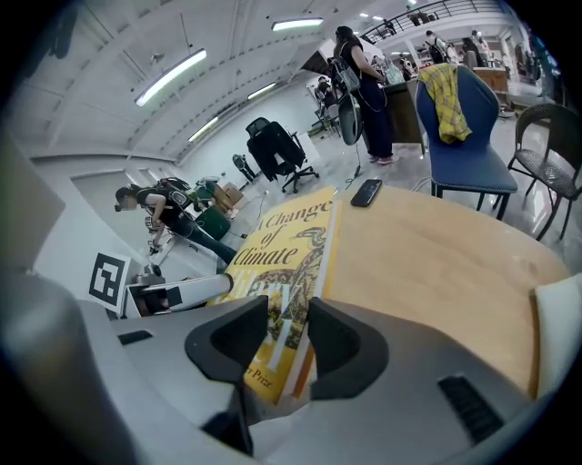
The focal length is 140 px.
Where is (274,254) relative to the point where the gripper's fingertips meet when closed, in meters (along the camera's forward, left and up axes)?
(0.039, 0.011, 0.027)

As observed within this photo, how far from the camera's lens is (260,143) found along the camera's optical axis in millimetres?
1550

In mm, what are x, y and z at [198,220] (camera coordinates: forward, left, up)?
(2288, 1736, 199)

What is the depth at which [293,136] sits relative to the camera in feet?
5.523

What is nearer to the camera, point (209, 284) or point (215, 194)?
point (209, 284)

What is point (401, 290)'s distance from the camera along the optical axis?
0.235m

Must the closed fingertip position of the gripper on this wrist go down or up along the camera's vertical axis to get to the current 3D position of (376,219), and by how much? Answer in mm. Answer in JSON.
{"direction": "up", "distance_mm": 90}

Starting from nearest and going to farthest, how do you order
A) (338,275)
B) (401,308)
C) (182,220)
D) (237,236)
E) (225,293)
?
1. (225,293)
2. (401,308)
3. (338,275)
4. (182,220)
5. (237,236)

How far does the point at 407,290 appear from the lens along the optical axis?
22.6cm

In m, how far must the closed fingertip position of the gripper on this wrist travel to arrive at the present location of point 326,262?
0.048

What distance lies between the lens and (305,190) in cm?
189.6

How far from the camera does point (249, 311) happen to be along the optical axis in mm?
80

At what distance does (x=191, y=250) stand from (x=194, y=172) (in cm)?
423.0

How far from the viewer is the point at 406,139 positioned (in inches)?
38.73

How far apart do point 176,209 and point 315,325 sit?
1646 mm

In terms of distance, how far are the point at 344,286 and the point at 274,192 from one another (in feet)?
8.093

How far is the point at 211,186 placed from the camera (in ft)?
9.223

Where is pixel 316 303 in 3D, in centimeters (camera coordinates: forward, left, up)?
(9.2, -1.9, -5.3)

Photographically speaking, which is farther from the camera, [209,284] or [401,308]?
[401,308]

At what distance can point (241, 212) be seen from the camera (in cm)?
300.6

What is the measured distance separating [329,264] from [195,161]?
18.550ft

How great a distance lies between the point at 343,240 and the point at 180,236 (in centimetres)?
162.3

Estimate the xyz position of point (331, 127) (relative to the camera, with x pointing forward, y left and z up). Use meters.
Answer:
(3.582, -1.249, 3.214)

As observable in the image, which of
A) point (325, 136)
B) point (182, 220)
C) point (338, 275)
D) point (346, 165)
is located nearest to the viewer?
point (338, 275)

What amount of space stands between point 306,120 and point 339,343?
5.868 metres

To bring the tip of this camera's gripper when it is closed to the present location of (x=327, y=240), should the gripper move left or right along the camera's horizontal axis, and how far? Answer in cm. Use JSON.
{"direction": "right", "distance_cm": 4.2}

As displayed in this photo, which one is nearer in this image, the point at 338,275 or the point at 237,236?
the point at 338,275
